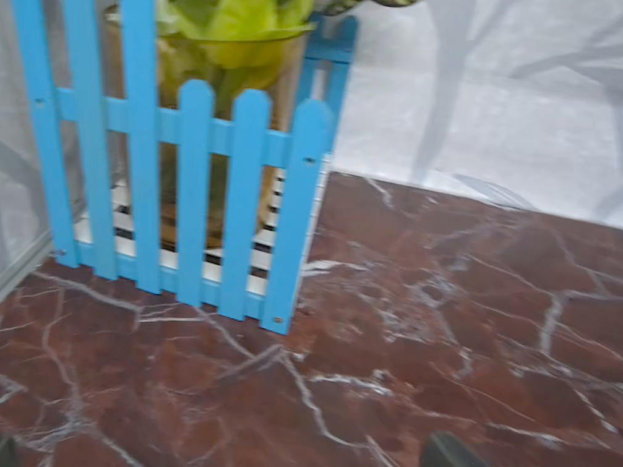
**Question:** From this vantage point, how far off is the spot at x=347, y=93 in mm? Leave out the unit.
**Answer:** 537

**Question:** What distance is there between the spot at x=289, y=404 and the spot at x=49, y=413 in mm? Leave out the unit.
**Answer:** 156

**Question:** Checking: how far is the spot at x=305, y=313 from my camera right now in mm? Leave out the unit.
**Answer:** 350

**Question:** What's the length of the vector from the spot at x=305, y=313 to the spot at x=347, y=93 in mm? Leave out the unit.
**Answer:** 295

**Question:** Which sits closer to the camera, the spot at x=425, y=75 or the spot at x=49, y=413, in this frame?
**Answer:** spot at x=49, y=413

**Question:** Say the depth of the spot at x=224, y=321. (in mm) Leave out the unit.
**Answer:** 325

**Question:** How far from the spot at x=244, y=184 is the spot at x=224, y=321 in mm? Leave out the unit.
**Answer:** 114

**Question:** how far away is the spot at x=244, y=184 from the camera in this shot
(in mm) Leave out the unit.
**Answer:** 266

